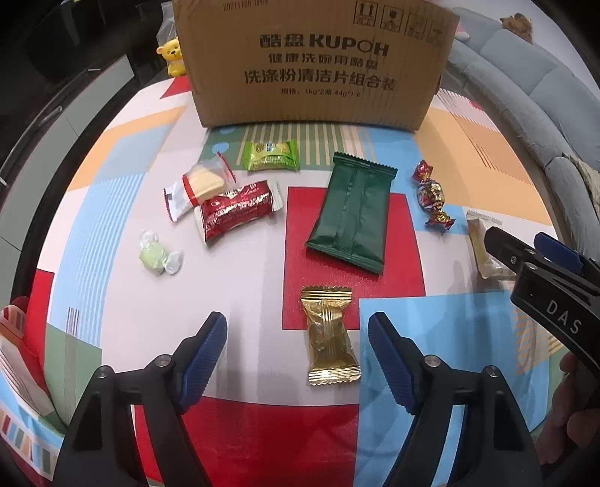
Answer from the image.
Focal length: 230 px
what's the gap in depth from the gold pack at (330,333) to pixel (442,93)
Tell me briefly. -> About 6.0 inches.
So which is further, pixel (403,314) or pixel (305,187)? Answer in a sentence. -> It's pixel (305,187).
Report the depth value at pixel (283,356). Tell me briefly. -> 5.0 inches or so.
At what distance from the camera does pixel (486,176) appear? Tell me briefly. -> Maybe 7.6 inches.
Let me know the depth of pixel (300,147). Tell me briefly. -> Looks like 7.6 inches.
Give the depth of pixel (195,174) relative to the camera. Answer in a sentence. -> The depth is 6.6 inches.
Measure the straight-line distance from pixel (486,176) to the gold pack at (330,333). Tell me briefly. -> About 10.1 inches.
